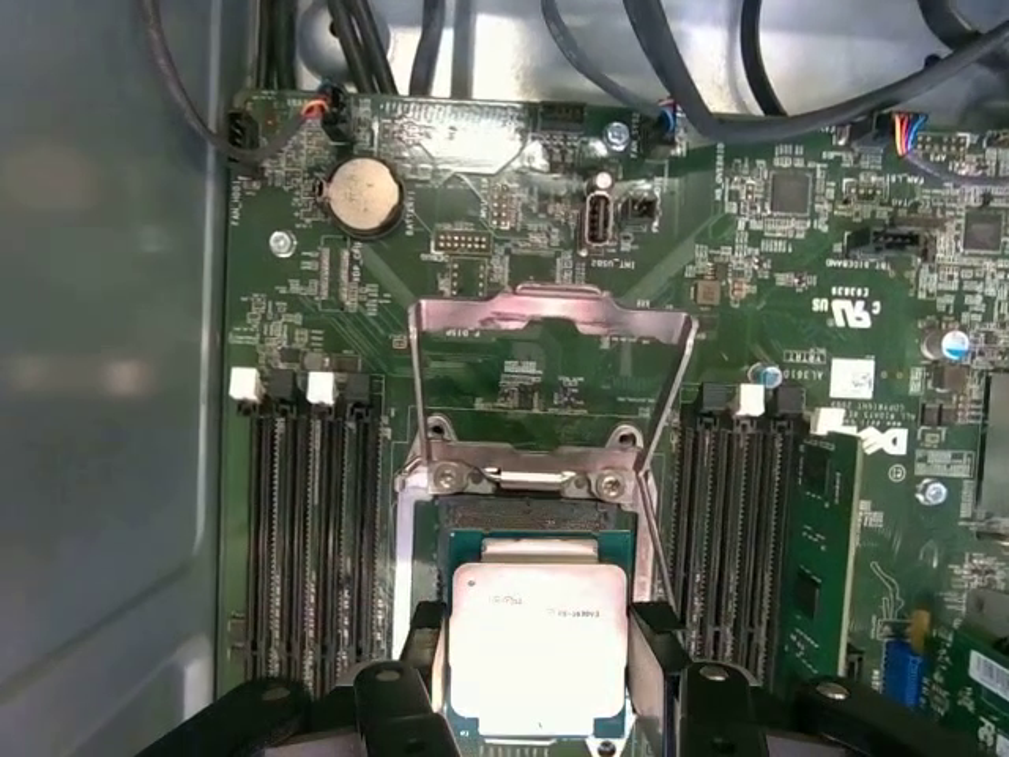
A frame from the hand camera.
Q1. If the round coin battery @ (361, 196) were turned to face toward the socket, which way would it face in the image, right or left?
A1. right

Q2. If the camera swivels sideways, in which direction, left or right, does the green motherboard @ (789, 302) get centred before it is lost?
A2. right

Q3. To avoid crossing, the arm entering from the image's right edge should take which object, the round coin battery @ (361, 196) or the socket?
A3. the socket

